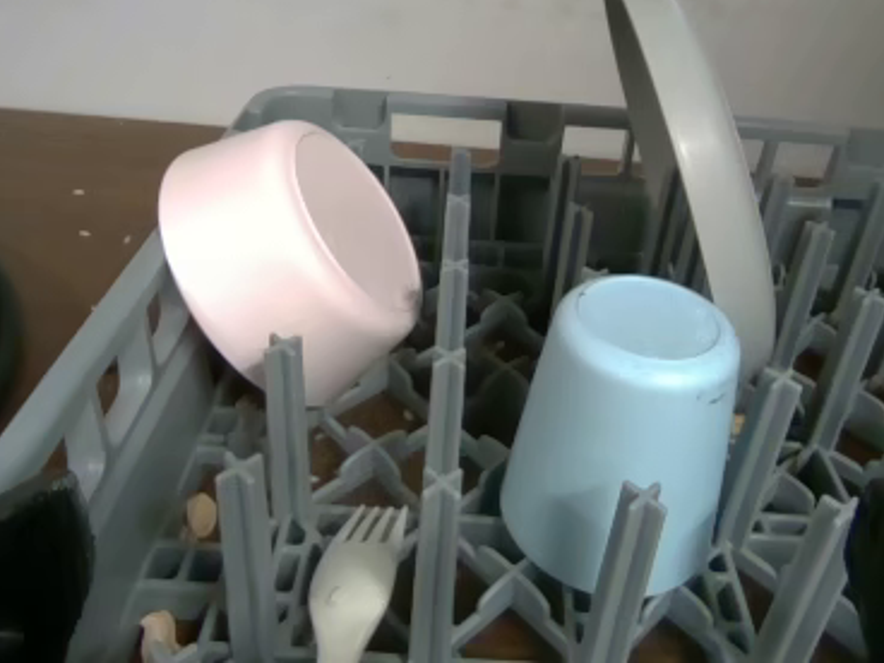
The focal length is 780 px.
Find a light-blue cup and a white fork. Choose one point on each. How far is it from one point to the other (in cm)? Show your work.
Light-blue cup: at (628, 409), depth: about 22.3 cm
White fork: at (356, 570), depth: about 24.5 cm
Difference in the image plane: about 9.8 cm
Depth difference = 24.5 - 22.3 = 2.2 cm
Straight-line distance = sqrt(difference in the image plane^2 + depth difference^2) = sqrt(9.8^2 + 2.2^2) = 10.0 cm
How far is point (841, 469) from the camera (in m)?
0.319
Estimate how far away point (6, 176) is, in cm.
52.7
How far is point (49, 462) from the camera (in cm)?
22.2
